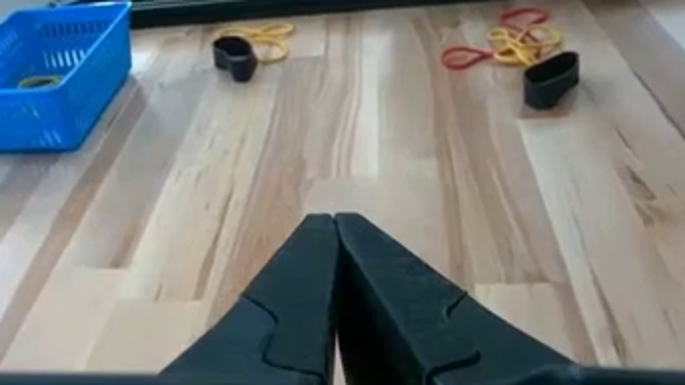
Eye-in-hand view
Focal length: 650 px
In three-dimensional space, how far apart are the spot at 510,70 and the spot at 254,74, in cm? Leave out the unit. 19.5
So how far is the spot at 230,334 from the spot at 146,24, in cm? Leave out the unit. 60.1
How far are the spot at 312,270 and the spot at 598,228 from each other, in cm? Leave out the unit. 29.0
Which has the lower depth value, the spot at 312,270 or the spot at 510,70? spot at 312,270
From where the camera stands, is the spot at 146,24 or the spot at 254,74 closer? spot at 254,74
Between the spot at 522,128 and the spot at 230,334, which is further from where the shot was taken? spot at 522,128
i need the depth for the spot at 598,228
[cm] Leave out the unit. 34.1
